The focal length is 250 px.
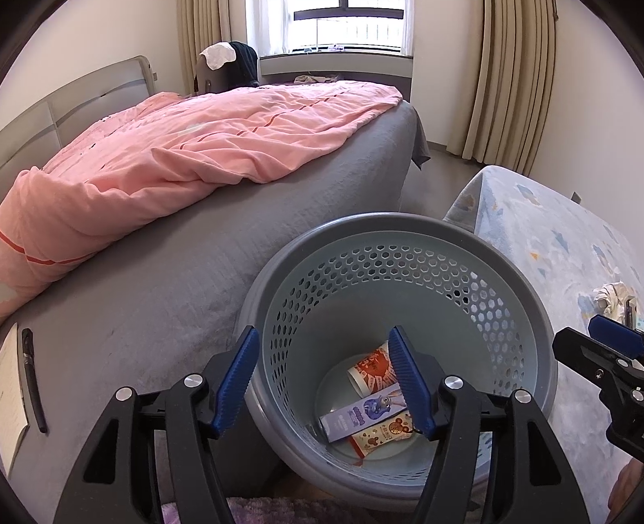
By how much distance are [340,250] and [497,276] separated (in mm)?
171

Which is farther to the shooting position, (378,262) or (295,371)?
(378,262)

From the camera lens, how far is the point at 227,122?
1.184ft

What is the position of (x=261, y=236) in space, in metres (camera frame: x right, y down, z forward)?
(-0.057, -0.024, 0.233)

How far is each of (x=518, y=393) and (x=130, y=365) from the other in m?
0.217

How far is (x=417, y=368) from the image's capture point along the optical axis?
82 millimetres

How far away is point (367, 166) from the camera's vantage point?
15.48 inches

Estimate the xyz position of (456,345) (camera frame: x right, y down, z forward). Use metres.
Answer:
(0.174, 0.107, 0.280)

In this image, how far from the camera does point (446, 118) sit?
153.8cm

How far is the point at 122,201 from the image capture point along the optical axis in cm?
16.3

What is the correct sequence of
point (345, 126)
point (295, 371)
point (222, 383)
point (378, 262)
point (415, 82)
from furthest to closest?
point (415, 82)
point (345, 126)
point (378, 262)
point (295, 371)
point (222, 383)

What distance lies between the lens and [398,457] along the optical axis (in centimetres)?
27.4

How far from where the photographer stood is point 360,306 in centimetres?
32.3

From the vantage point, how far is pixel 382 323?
348mm

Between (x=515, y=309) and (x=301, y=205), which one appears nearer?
(x=515, y=309)

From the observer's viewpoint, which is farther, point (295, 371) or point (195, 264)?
point (295, 371)

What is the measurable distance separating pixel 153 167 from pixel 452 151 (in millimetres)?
1986

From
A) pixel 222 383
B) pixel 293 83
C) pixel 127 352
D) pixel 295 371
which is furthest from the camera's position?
pixel 293 83

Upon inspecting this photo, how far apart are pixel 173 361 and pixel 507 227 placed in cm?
41.0

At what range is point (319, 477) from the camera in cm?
9.3

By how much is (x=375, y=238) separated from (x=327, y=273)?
0.065 meters

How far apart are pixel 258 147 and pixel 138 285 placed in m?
0.205

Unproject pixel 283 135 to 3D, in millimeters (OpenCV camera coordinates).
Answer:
(-59, -195, 349)
